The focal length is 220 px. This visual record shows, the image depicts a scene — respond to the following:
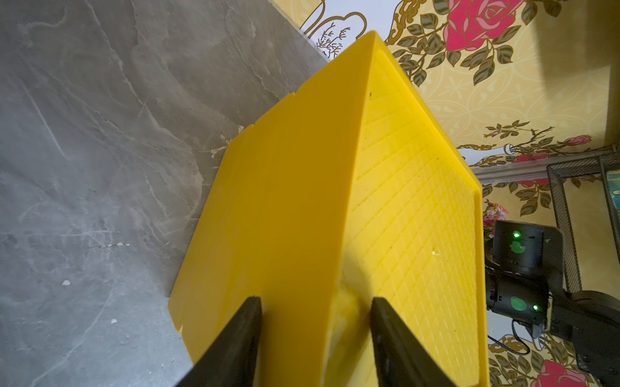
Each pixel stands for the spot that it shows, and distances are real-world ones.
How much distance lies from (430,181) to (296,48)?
332mm

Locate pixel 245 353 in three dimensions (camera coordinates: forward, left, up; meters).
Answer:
(0.075, 0.023, -0.054)

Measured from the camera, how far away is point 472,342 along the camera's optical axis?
16.6cm

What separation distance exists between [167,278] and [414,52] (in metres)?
0.513

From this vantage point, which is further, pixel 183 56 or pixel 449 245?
pixel 183 56

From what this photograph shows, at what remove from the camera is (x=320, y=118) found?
0.408ft

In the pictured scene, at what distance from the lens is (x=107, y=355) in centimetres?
19.1

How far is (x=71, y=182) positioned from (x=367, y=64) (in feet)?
0.844

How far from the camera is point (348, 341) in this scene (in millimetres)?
81

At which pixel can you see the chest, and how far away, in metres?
(295, 201), 0.113 metres

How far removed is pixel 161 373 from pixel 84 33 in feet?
1.039

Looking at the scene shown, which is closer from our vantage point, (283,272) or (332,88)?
(283,272)

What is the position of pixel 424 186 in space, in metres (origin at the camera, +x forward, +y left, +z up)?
(0.148, -0.078, 0.001)

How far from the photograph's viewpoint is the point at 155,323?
21.4cm

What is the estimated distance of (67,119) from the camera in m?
0.191

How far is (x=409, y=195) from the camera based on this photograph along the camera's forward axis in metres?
0.132

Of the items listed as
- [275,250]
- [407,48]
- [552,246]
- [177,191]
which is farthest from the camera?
[407,48]

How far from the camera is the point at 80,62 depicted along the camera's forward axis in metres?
0.200
